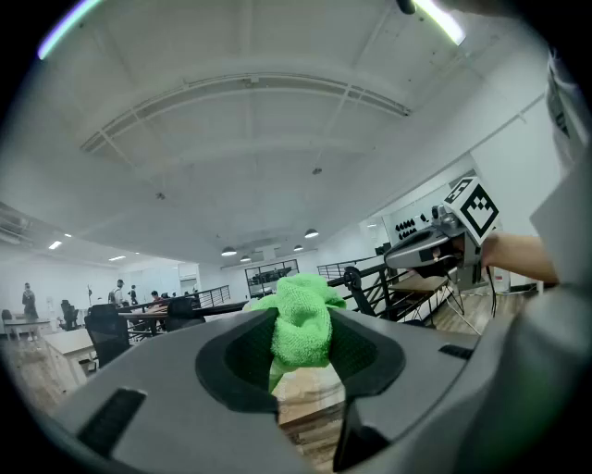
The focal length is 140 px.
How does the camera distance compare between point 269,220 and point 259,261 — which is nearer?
point 269,220

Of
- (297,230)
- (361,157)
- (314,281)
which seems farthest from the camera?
(297,230)

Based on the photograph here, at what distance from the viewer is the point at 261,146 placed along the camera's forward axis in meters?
2.49

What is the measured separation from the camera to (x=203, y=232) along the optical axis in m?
4.51

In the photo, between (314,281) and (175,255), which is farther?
(175,255)

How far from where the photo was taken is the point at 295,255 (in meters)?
8.53

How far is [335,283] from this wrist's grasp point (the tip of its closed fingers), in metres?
1.46

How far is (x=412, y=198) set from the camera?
12.160 feet

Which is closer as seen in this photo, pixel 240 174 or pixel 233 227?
pixel 240 174

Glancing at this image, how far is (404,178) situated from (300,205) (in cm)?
325.0

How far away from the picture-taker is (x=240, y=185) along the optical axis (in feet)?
11.06

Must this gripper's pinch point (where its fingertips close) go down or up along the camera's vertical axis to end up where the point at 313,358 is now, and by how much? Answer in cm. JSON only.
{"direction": "down", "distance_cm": 3.5}

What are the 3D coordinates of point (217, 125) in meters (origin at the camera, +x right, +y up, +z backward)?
(-1.351, 1.905, -1.802)

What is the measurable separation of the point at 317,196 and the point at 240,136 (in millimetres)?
3018

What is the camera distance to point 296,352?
0.08 metres

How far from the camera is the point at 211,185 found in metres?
3.04

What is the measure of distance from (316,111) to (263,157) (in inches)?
56.86

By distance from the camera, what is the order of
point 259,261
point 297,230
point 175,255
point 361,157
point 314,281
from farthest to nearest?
point 259,261 → point 297,230 → point 175,255 → point 361,157 → point 314,281

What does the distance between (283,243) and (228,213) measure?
3770 millimetres

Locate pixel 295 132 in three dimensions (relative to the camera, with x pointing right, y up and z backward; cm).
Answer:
(-3.5, 204.4, -235.4)

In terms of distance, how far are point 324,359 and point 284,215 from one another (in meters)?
5.27

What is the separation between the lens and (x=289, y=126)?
7.183 feet

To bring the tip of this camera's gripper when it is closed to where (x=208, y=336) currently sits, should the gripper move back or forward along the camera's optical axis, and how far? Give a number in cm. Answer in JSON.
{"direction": "back", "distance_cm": 5.4}

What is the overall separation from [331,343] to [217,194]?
163.21 inches

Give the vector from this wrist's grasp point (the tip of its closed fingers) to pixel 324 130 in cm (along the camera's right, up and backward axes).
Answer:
(53.3, 221.4, -226.8)

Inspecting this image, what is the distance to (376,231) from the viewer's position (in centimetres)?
502.7

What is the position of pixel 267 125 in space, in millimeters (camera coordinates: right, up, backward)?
(-531, 2014, -2086)
